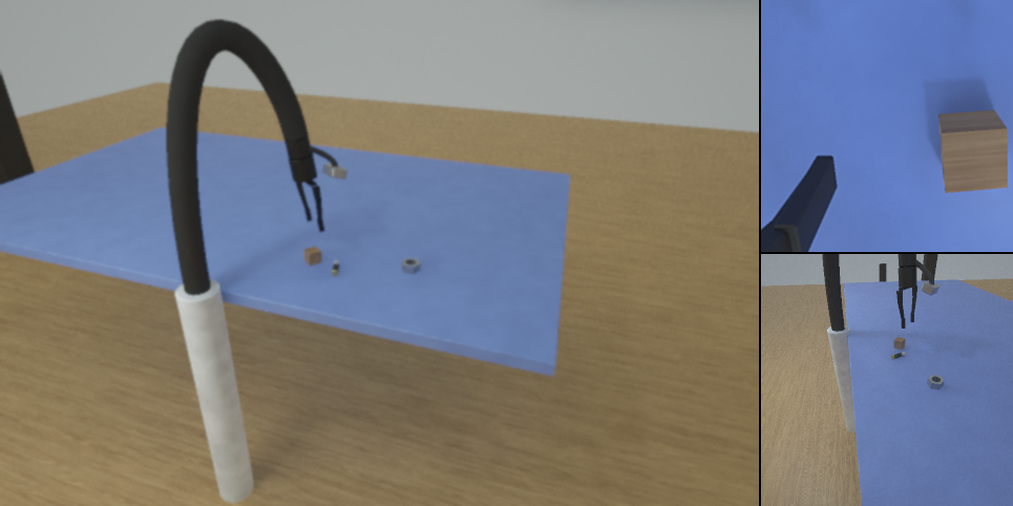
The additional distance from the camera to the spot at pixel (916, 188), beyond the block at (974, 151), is 1.8 inches.
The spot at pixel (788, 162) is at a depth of 8.5 inches.
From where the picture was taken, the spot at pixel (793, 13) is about 7.5 inches away.
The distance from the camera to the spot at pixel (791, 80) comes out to 7.9 inches.
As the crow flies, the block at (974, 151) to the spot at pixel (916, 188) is 2.2 inches.
